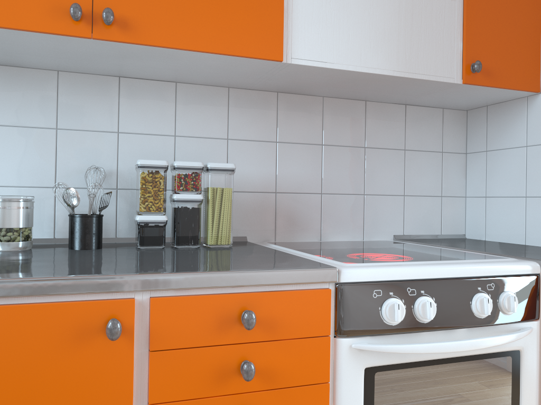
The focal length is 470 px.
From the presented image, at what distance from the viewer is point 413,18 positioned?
4.94 ft

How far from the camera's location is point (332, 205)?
180 centimetres

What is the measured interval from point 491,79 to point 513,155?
351 millimetres

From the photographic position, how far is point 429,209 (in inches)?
76.6

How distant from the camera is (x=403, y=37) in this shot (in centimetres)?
149

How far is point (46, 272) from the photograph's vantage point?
35.9 inches

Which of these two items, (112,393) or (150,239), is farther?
(150,239)

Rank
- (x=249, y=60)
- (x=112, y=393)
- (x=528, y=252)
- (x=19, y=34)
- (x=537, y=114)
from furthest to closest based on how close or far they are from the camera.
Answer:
(x=537, y=114) → (x=528, y=252) → (x=249, y=60) → (x=19, y=34) → (x=112, y=393)

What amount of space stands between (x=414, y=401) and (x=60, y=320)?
83cm

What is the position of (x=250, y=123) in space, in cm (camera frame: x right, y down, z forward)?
(-2, -27, 169)

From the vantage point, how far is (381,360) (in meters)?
1.09

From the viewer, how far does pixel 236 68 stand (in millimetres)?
1425

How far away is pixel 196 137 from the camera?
163 cm

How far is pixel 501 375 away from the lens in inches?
47.6

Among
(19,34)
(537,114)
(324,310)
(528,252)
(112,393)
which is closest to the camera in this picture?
(112,393)

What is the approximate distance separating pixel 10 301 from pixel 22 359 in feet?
0.35

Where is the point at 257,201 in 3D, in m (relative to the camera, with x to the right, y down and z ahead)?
(0.00, 0.02, 1.70)

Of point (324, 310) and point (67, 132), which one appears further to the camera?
point (67, 132)

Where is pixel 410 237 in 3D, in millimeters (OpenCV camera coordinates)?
(628, 164, 1906)

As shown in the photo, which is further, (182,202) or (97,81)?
(97,81)

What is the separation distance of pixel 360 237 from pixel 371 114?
489 mm

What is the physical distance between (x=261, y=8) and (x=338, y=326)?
0.88 meters

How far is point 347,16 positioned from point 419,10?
266mm
